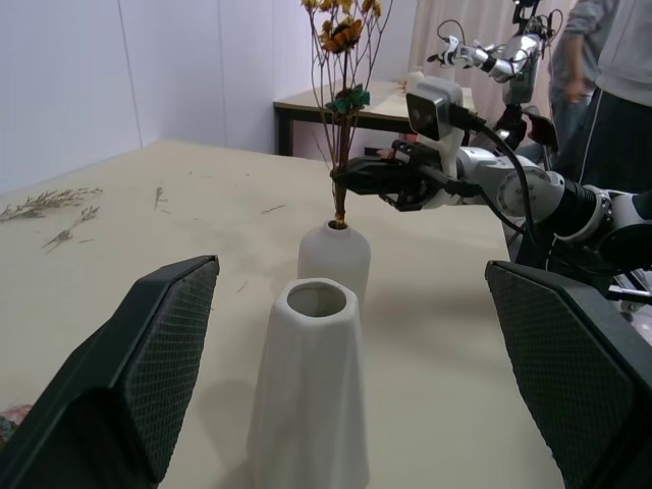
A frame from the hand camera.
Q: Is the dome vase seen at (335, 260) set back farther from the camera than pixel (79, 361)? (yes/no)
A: yes
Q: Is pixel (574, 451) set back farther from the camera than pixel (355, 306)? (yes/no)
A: no
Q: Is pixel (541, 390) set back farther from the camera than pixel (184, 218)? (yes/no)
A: no
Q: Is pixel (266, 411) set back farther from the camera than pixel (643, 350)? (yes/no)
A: yes
